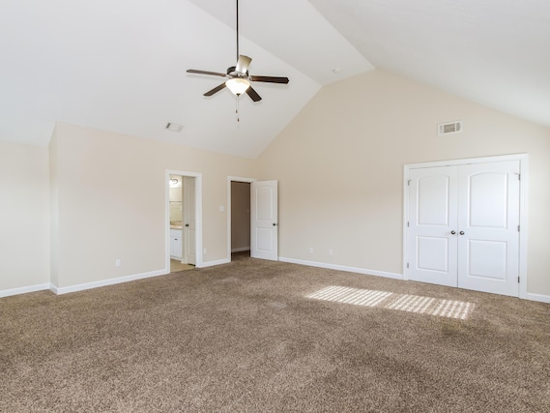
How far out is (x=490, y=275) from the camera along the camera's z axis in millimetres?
4509

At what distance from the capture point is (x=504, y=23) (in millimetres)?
2027

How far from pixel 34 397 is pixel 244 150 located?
5844mm

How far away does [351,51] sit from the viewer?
4.81m

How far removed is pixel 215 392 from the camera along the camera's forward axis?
215 cm

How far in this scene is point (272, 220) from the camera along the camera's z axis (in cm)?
722

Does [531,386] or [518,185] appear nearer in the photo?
[531,386]

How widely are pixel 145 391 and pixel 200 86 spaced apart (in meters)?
4.33

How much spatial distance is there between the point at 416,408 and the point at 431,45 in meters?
3.27

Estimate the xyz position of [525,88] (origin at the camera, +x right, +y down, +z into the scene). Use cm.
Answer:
(264, -124, 308)

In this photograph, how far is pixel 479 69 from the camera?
3104mm

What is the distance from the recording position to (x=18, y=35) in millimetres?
3227

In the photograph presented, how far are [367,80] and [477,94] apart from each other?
6.79ft

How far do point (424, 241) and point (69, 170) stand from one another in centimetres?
599

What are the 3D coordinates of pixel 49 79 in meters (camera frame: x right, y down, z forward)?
(-2.92, -1.64, 3.86)

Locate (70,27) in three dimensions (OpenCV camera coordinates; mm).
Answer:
(-2301, -2008, 3341)

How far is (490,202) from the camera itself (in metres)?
4.49

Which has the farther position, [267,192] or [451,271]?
[267,192]

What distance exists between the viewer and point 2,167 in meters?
4.52

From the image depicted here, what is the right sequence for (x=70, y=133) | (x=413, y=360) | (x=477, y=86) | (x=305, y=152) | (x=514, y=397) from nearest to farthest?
(x=514, y=397) → (x=413, y=360) → (x=477, y=86) → (x=70, y=133) → (x=305, y=152)

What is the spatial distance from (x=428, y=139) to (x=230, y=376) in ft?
15.6

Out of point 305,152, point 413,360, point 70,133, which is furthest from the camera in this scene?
point 305,152

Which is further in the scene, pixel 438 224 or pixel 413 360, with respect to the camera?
pixel 438 224
